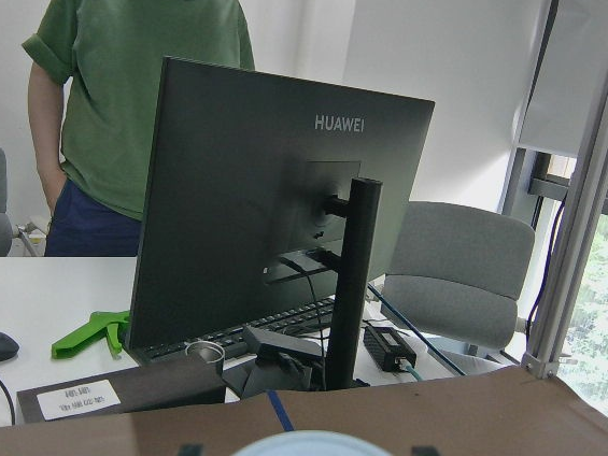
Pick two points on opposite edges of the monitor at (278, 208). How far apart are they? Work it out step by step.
Real size ≈ 31.4 cm
Edges: (262, 317), (299, 79)
Size in pixels = √((299 - 262)² + (317 - 79)²) = 241 px
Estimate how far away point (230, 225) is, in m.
0.575
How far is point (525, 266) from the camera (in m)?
1.534
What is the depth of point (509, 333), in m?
1.509
